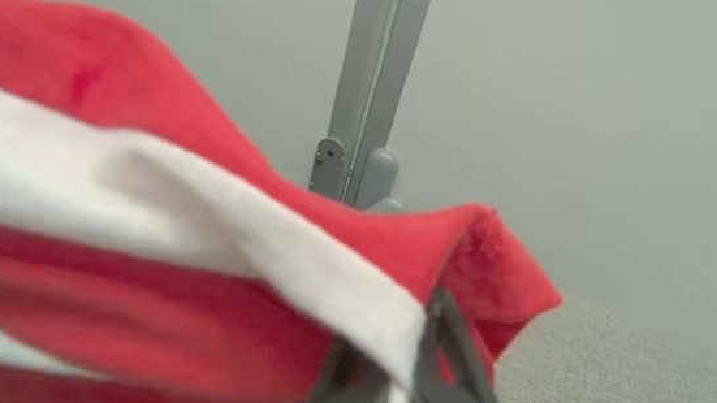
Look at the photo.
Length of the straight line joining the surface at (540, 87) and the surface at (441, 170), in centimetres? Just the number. 15.7
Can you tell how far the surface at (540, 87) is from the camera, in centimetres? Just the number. 68.9
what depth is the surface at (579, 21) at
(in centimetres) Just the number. 64.4
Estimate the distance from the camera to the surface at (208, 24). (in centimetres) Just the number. 75.8
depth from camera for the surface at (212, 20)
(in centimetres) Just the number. 75.3
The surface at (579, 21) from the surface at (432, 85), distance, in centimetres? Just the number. 16.8
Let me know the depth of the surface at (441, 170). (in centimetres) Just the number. 78.3
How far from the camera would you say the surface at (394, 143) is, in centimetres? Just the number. 78.3
